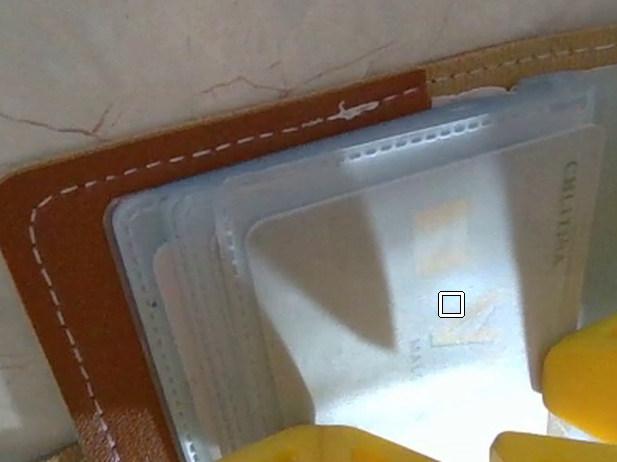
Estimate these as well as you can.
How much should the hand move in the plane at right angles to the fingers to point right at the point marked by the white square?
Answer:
1.9 centimeters to the right / 2.1 centimeters up
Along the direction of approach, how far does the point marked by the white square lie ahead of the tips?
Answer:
Roughly 1.0 centimeters
